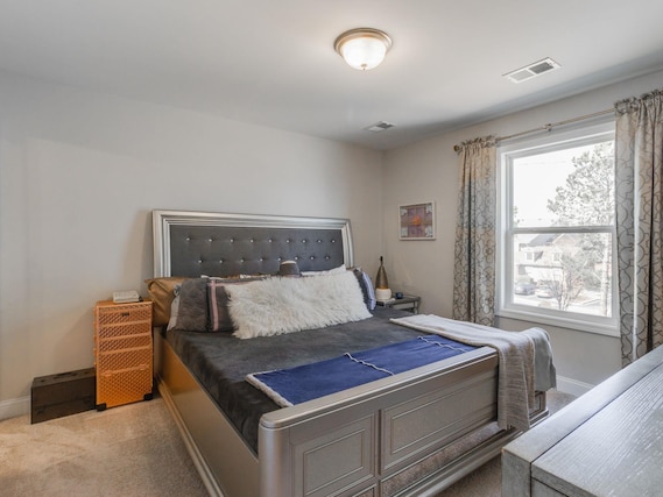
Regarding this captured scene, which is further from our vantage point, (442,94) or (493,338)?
(442,94)

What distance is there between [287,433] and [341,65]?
87.6 inches

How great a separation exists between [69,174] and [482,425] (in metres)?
3.33

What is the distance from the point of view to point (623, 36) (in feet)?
6.66

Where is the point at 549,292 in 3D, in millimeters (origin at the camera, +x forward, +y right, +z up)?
(3085, 1930, -392)

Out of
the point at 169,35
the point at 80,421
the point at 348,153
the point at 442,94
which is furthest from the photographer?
the point at 348,153

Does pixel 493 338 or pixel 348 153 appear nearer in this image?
pixel 493 338

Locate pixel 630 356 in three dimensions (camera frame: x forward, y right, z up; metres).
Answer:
(2.48, 2.13, -0.77)

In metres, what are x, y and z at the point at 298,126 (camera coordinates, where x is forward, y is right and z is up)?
(3.60, -0.34, 1.26)

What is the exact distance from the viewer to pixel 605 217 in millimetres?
2752

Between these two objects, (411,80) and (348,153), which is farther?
(348,153)

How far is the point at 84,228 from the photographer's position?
2.74 metres

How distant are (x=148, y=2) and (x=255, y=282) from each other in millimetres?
1805

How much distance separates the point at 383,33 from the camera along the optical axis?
6.56 ft

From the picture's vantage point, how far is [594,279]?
9.27ft

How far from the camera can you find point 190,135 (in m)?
3.19

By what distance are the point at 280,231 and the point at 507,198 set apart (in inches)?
89.0

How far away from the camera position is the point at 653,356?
1.22m

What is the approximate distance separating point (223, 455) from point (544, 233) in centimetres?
305

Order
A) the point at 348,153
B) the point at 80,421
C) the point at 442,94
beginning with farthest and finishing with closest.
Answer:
the point at 348,153, the point at 442,94, the point at 80,421

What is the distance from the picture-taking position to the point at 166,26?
1940 millimetres

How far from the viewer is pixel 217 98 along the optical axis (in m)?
2.90

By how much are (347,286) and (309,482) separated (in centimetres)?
181
